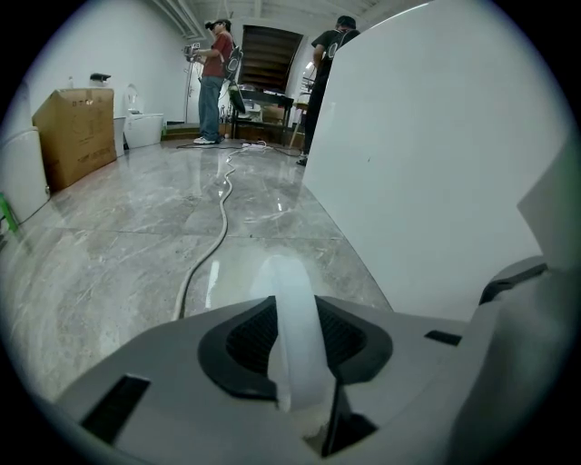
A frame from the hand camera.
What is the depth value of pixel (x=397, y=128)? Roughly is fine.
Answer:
16 cm
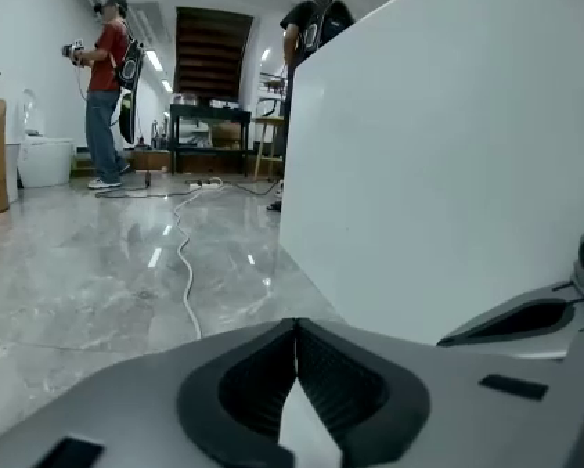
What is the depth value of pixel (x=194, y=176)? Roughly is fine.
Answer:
224 cm
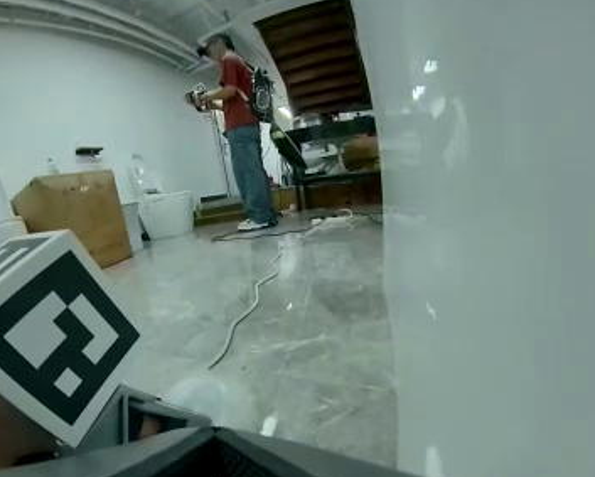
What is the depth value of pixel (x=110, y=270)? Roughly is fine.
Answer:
115 cm
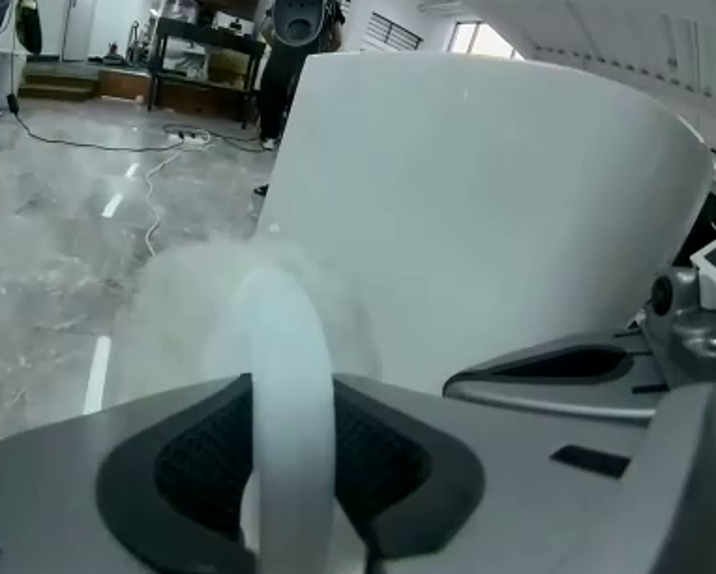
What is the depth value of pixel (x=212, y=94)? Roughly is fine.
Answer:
217 cm
